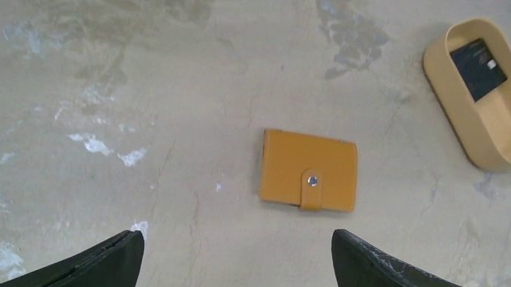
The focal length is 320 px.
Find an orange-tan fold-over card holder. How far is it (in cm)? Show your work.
Location: (308, 161)
Edges: (303, 209), (314, 136)
Apparent size = sqrt((314 - 303)^2 + (209 - 136)^2) = 74 px
Actual size ≈ 7.8 cm
Distance from the camera = focal length * actual size / apparent size = 320 * 7.8 / 74 = 33.7 cm
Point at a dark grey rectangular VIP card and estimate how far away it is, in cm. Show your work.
Location: (483, 75)
Edges: (466, 45), (491, 90)
Apparent size = sqrt((491 - 466)^2 + (90 - 45)^2) = 51 px
Actual size ≈ 6.5 cm
Distance from the camera = focal length * actual size / apparent size = 320 * 6.5 / 51 = 40.8 cm
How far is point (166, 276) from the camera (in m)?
0.300
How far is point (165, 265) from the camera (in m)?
0.301
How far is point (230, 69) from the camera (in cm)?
35.1
